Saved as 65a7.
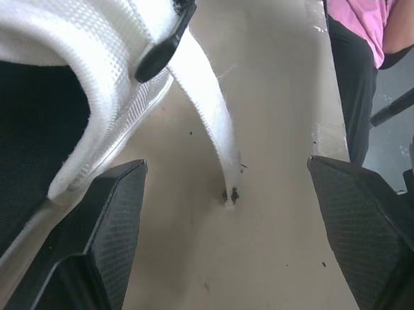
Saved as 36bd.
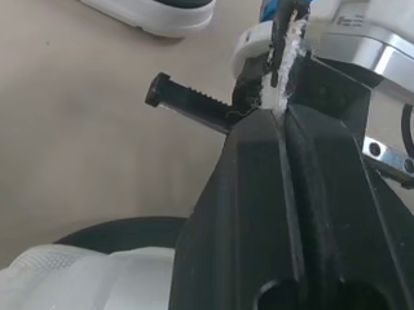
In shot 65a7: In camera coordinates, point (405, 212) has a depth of 6.3 cm.
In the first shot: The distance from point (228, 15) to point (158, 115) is 13.6 cm.
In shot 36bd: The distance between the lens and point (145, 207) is 23.9 cm.
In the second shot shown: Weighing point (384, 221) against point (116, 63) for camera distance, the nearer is point (384, 221).
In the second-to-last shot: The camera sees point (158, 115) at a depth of 14.0 cm.
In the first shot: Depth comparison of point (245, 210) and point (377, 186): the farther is point (245, 210).
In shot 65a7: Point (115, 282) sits 6.7 cm from the camera.
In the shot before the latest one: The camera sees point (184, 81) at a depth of 7.1 cm.
